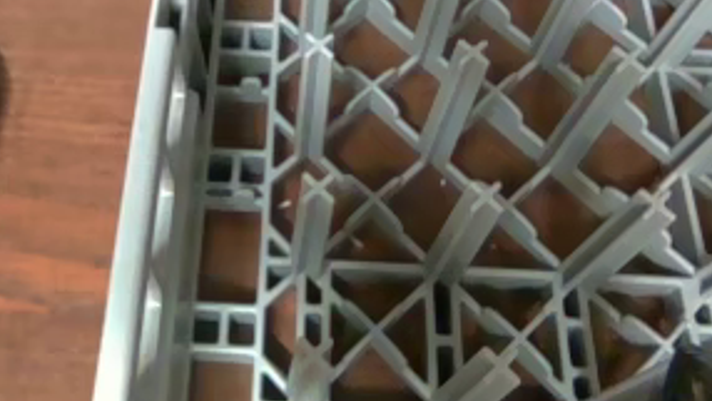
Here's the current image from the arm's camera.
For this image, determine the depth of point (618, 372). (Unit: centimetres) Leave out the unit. 32.4
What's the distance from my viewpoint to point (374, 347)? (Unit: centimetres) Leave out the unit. 31.3
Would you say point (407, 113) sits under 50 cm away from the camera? Yes.
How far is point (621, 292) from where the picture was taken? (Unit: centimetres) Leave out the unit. 33.7
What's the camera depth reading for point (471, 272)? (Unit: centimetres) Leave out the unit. 32.9
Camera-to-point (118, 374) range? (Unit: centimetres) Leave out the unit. 21.5
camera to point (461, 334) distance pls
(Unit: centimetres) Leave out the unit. 31.9
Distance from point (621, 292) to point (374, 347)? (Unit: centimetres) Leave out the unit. 10.1
